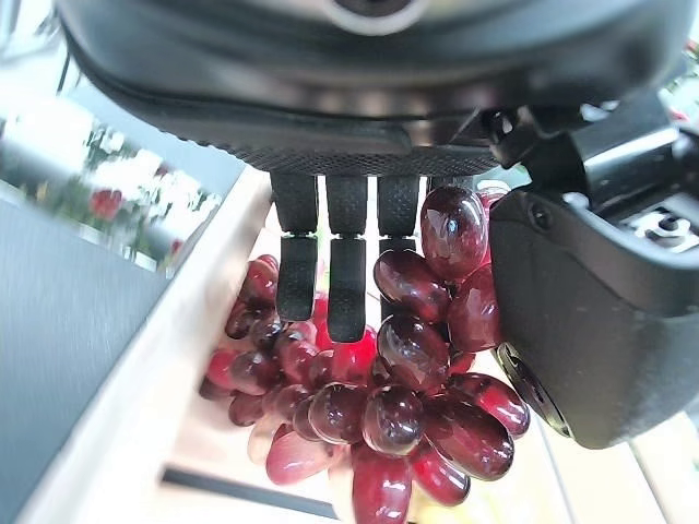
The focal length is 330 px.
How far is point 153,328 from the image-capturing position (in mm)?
100

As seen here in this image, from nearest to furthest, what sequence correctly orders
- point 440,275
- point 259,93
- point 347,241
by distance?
point 259,93, point 440,275, point 347,241

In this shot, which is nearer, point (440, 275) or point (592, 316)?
point (592, 316)

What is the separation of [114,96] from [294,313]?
8.2cm

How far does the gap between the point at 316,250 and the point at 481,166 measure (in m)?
0.07

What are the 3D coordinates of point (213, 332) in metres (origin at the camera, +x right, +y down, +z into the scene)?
(-0.064, 0.025, 0.139)

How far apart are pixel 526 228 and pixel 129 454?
0.11 m

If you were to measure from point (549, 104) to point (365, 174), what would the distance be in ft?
0.15

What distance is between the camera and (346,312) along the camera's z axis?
0.12m

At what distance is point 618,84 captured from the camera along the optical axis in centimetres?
4.7

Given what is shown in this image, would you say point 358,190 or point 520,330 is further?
point 358,190

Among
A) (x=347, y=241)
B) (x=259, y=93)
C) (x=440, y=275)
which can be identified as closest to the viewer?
(x=259, y=93)

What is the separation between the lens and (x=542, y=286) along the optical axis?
6.6cm

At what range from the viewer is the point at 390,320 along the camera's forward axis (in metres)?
0.10

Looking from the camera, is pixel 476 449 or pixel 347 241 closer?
pixel 476 449

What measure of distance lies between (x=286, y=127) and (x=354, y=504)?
0.10 m

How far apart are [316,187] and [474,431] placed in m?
0.09

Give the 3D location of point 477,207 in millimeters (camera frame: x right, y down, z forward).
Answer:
(33, -19, 100)

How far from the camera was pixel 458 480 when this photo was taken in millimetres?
98

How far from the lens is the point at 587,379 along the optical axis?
0.211ft

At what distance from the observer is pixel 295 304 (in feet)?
0.40

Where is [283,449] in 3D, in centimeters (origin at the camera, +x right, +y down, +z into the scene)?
(-3.0, 6.4, 12.0)

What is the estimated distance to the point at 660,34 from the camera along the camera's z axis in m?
0.04
